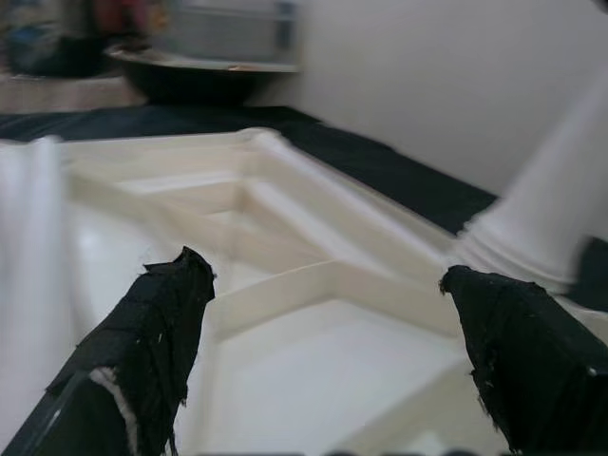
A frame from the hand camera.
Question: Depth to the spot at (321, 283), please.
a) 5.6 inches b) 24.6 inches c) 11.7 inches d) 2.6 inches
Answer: c) 11.7 inches

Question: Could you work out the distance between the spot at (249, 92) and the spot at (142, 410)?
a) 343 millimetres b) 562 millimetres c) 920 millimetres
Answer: c) 920 millimetres

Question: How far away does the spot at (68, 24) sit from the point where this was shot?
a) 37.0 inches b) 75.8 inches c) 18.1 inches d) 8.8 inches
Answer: a) 37.0 inches

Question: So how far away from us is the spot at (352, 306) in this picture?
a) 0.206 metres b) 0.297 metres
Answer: b) 0.297 metres

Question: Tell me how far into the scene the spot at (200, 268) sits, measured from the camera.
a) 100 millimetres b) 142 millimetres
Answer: a) 100 millimetres

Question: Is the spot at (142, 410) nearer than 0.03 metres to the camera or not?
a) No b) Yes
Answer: a) No

